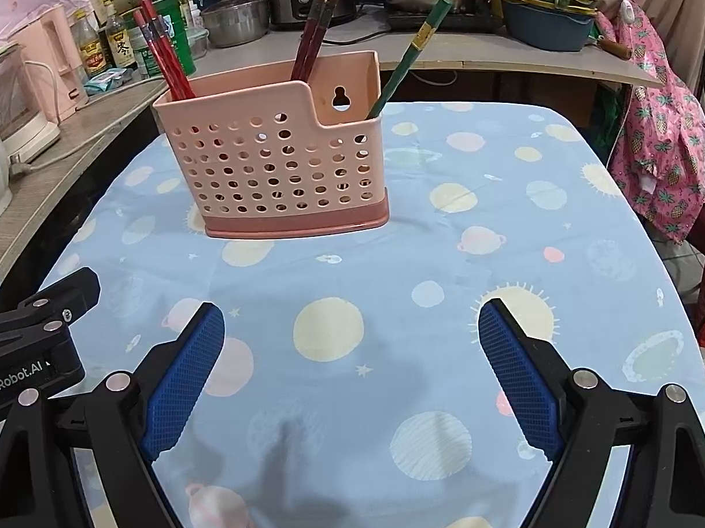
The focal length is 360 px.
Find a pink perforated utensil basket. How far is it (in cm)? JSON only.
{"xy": [275, 156], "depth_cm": 27.7}
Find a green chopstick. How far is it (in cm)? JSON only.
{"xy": [442, 7], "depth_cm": 17.8}
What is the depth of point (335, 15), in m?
0.831
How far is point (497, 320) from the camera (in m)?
0.098
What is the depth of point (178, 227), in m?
0.358
